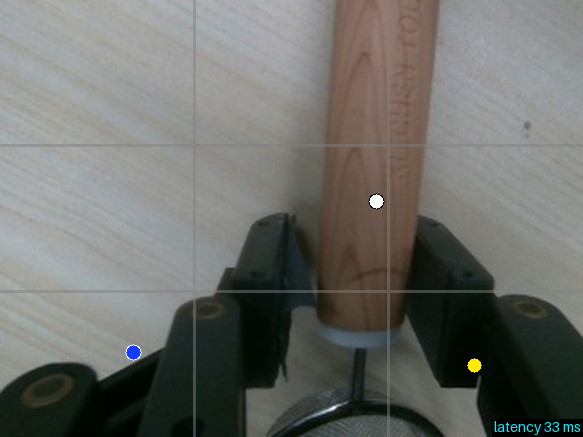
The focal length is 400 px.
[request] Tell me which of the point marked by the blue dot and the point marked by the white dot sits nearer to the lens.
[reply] The point marked by the white dot
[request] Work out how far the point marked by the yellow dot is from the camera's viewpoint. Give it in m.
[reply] Roughly 0.073 m
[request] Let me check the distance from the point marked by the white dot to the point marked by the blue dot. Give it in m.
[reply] Roughly 0.098 m
